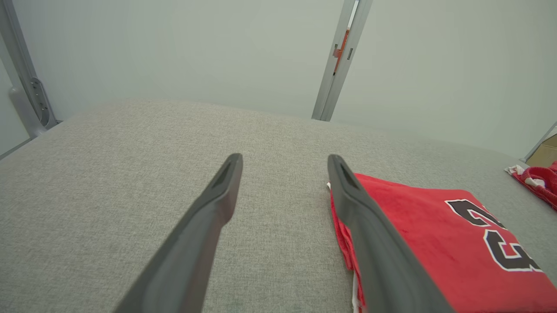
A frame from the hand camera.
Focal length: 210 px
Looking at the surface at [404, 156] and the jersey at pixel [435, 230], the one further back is the surface at [404, 156].
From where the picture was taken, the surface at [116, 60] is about 0.67 m away.
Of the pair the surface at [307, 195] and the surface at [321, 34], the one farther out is the surface at [321, 34].
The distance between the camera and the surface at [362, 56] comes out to 0.68 m.
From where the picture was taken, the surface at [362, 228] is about 0.07 m away.
